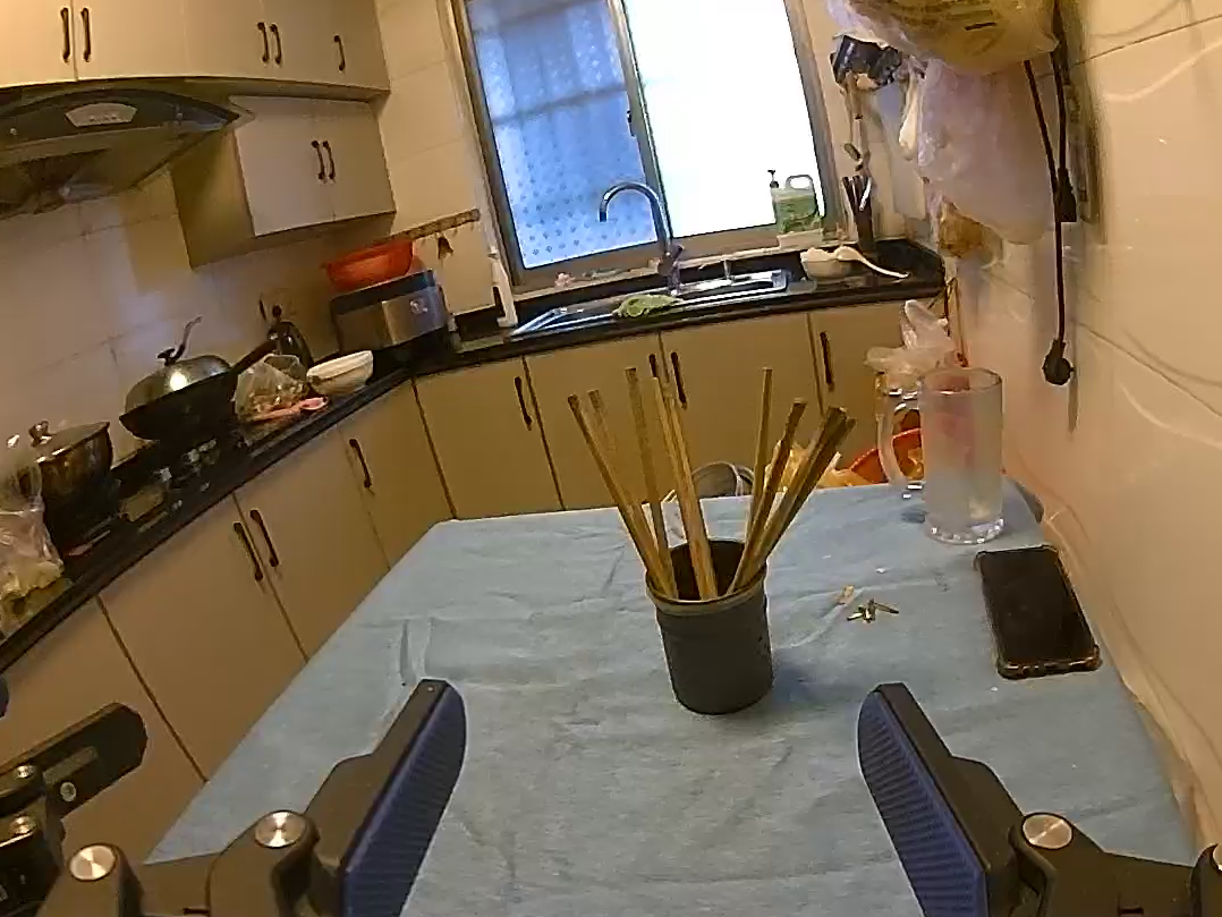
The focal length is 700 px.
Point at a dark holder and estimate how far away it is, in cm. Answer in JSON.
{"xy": [716, 644], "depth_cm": 45.1}
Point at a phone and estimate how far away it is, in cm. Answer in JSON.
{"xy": [1032, 608], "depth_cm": 48.8}
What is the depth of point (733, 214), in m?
2.12
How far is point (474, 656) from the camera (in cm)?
59.3
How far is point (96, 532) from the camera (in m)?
1.00
